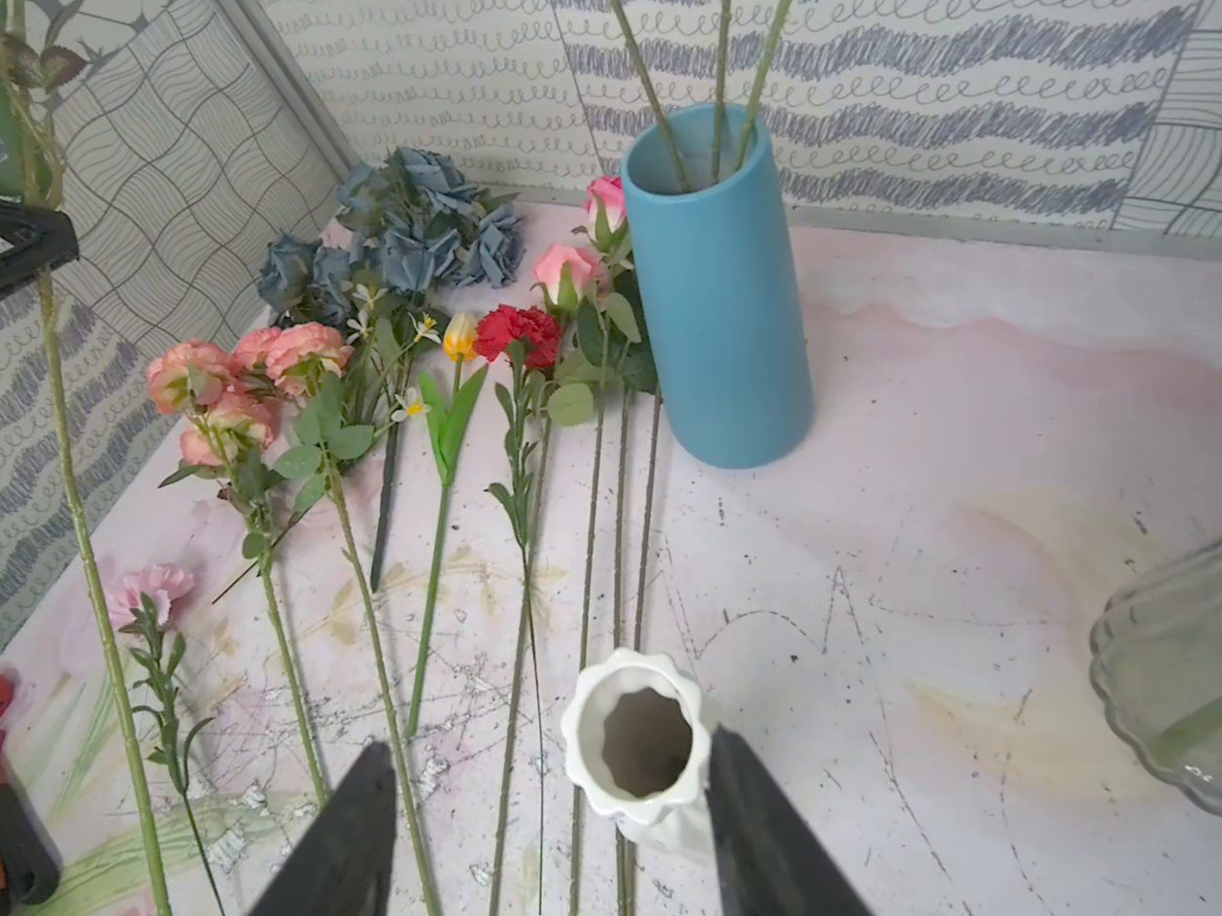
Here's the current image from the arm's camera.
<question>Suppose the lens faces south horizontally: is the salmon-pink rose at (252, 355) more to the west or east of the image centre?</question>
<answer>East</answer>
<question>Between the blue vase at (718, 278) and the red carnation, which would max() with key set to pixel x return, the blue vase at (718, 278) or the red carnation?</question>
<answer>The blue vase</answer>
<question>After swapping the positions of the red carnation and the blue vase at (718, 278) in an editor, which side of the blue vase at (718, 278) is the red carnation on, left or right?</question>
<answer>Right</answer>
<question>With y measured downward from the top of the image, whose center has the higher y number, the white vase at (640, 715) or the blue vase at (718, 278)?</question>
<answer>The white vase</answer>
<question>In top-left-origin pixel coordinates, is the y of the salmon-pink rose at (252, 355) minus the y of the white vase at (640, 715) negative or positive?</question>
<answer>Negative</answer>
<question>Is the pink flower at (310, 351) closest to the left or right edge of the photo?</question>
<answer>Left</answer>
